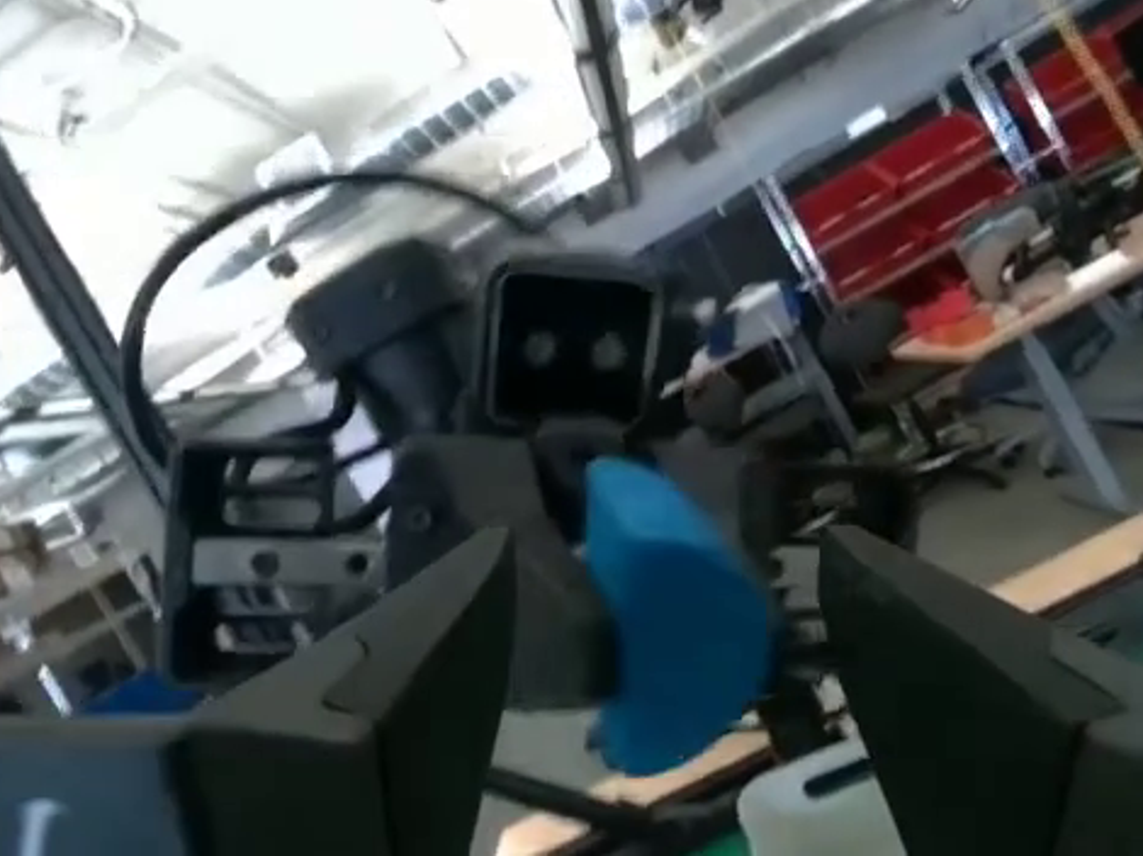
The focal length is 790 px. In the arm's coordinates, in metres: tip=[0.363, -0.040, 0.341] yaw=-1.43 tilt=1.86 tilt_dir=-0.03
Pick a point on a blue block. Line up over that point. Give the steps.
Blue block: pixel (665, 599)
Where the gripper would land: (670, 565)
Error right in the image ≈ -0.003 m
Error up in the image ≈ 0.000 m
Image right, in the arm's axes = (cos(yaw), sin(yaw)) = (cos(-1.43), sin(-1.43)) = (0.140, -0.990)
Image up, in the arm's axes = (-sin(yaw), cos(yaw)) = (0.990, 0.140)
Move = error right × image right + error up × image up = -0.003 × (0.140, -0.990) + 0.000 × (0.990, 0.140) = (0.000, 0.003) m
Goal = tip + move = (0.363, -0.040) + (0.000, 0.003) = (0.363, -0.037) m
Distance to move = √(0.000² + 0.003²) = 0.003 m
Lined up already (within 0.02 m)? 0.003 < 0.02, so yes
